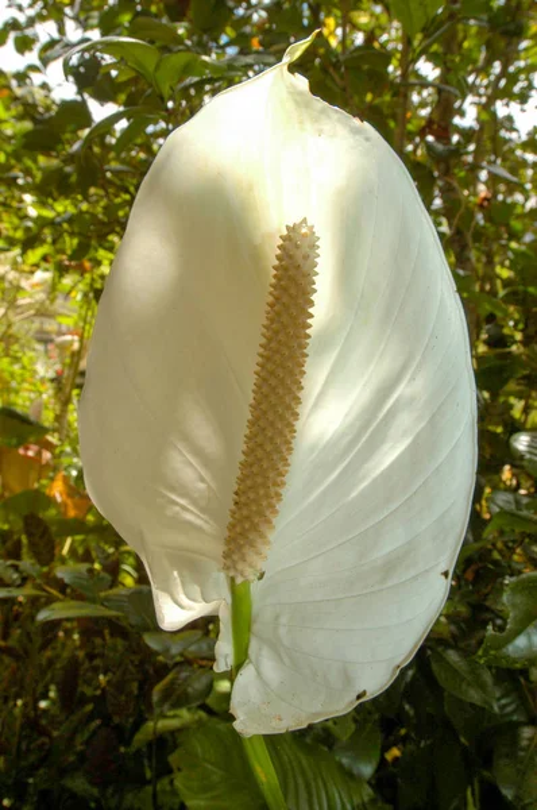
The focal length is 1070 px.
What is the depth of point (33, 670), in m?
0.426
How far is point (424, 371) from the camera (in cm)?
28.2
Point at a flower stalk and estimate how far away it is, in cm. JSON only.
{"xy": [257, 741], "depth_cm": 28.4}
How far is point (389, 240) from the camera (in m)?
0.279
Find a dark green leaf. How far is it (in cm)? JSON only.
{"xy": [215, 771], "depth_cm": 35.5}
